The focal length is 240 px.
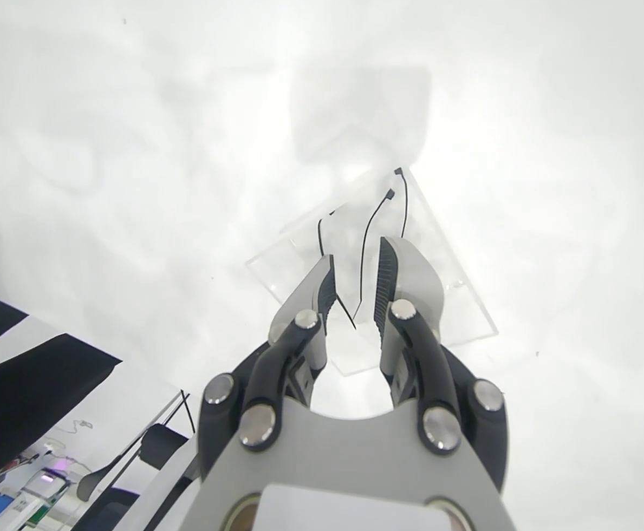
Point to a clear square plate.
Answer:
[461,307]

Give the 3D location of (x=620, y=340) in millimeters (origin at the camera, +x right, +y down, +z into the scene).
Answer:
(183, 46, 127)

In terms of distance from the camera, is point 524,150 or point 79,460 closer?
point 524,150

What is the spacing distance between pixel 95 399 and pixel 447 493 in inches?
110.33

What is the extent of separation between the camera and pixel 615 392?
0.474ft

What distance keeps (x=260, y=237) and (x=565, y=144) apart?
172mm

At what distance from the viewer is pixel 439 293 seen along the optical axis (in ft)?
0.281

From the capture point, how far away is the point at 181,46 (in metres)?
0.127

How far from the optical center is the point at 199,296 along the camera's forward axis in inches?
8.47

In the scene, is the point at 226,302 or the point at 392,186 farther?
the point at 226,302

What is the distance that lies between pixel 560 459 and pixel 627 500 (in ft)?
0.298

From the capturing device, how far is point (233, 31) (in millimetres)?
116

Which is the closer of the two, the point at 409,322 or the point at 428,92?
the point at 409,322

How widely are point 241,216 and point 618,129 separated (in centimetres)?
19.8

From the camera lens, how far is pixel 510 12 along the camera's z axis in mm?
82

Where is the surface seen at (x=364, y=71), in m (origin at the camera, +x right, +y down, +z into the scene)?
(0.020, -0.091, 0.106)

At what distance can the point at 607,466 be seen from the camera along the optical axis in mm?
179

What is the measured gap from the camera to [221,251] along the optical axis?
184mm
